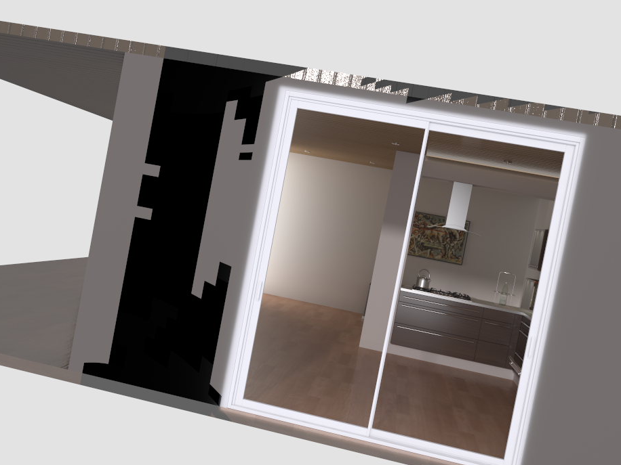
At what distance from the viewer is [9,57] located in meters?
6.38

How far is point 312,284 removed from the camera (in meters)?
11.2

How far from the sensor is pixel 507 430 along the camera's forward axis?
5.66 meters

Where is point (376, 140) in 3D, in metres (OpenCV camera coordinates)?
(0.82, -1.14, 7.45)

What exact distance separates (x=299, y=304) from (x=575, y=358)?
6.73 meters

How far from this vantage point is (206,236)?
4.88 metres

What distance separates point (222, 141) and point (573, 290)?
2.93 meters

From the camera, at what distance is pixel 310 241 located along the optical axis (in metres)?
11.2

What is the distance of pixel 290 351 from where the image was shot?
7158 mm

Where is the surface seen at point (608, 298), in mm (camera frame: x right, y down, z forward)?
(2194, 489, 4431)

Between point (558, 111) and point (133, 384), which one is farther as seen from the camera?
point (133, 384)

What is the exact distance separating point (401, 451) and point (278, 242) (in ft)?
22.7

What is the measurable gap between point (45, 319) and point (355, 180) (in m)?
6.17

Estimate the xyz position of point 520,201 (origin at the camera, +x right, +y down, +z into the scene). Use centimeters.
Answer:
(372, -55, 1066)

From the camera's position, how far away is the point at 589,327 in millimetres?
4452

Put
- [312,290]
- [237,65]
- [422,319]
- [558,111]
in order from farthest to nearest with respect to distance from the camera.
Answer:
[312,290]
[422,319]
[237,65]
[558,111]

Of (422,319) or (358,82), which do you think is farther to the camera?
(422,319)

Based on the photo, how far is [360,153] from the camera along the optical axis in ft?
30.6

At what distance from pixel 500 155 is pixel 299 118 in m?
2.31

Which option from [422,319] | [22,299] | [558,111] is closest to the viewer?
[558,111]

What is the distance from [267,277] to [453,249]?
3.47m

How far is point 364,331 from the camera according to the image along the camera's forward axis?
8.15 metres

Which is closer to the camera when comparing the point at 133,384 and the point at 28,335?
the point at 133,384
